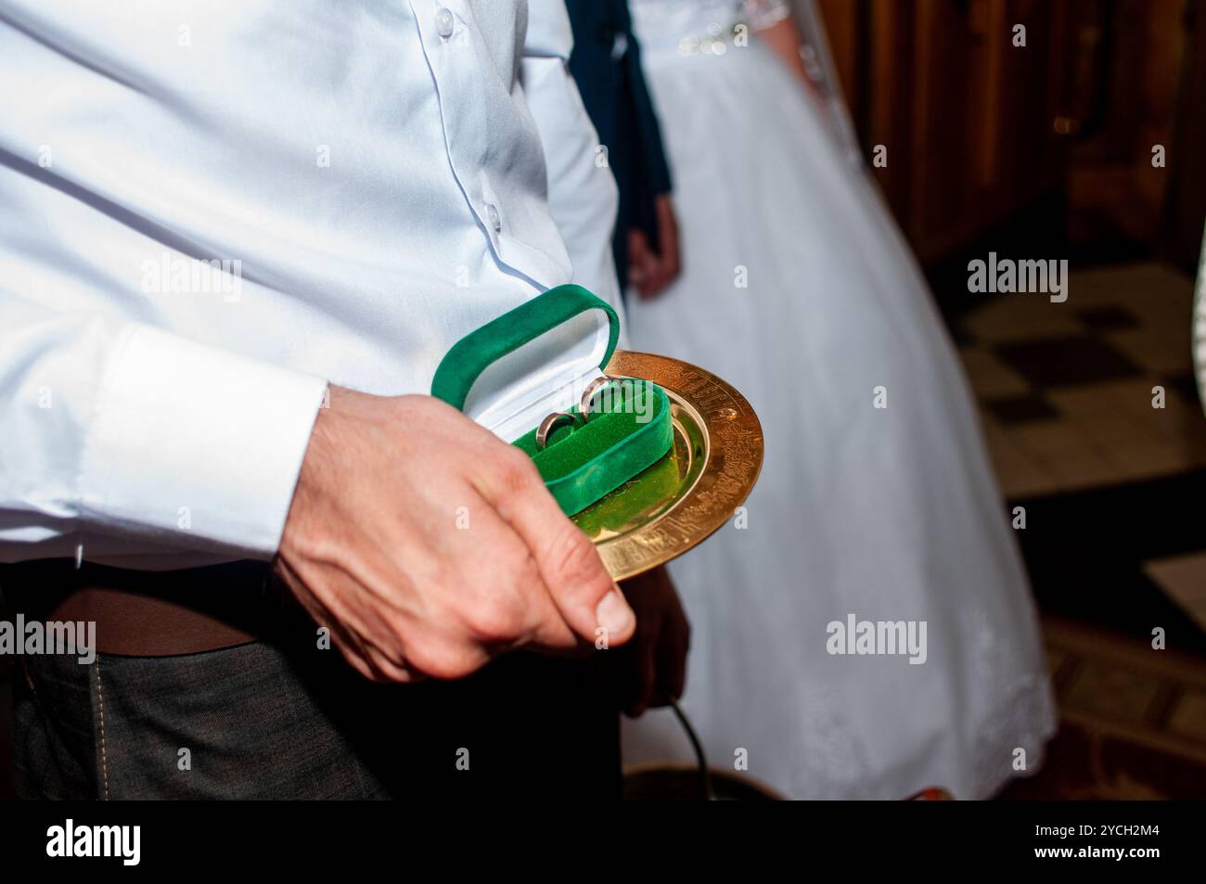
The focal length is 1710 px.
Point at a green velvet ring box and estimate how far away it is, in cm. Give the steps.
Pixel: (553, 382)
Opposite edges: (482, 326), (647, 467)
Apparent size = √((647 − 482)² + (467 − 326)²) = 217 px
Physical size ≈ 9.9 cm
Depth = focal length × physical size / apparent size = 1710 × 9.9 / 217 = 78.0 cm
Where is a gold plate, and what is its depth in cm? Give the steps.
Pixel: (682, 473)
Opposite edges: (628, 577), (718, 378)
Apparent size = √((718 − 628)² + (577 − 378)²) = 218 px
Physical size ≈ 9.6 cm
Depth = focal length × physical size / apparent size = 1710 × 9.6 / 218 = 75.3 cm
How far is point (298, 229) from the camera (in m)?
0.80
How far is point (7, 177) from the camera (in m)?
0.77
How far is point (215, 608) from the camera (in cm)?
82.5
